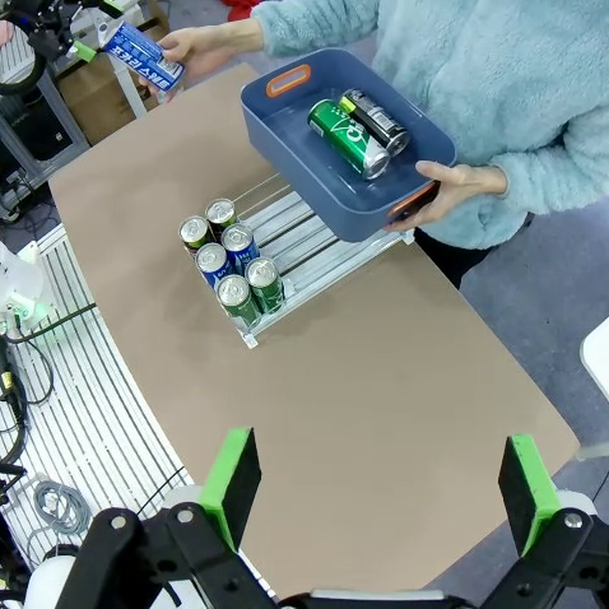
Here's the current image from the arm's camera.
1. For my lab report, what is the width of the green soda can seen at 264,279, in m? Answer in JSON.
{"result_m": 0.05}
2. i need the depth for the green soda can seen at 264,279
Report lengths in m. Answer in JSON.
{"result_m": 0.70}
